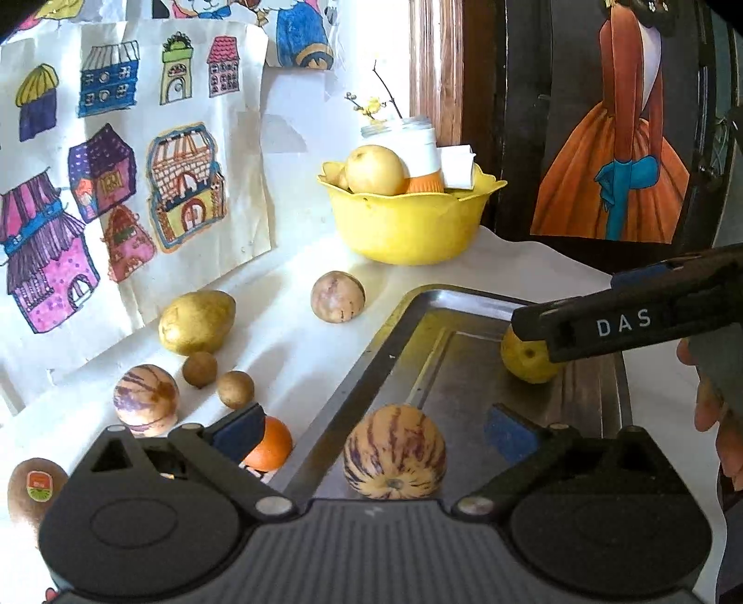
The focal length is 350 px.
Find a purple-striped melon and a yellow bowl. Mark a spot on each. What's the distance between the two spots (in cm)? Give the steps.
Purple-striped melon: at (395, 453), depth: about 15.2 cm
Yellow bowl: at (409, 223), depth: about 32.3 cm
Offset across the image: about 15.8 cm
Depth offset = 32.3 - 15.2 = 17.1 cm
Straight-line distance = sqrt(offset across the image^2 + depth offset^2) = sqrt(15.8^2 + 17.1^2) = 23.3 cm
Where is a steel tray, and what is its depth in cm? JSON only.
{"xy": [400, 325], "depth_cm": 29.0}
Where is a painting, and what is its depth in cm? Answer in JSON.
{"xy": [613, 140], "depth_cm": 57.7}
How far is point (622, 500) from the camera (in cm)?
5.0
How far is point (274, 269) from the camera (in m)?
0.39
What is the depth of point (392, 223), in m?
0.32
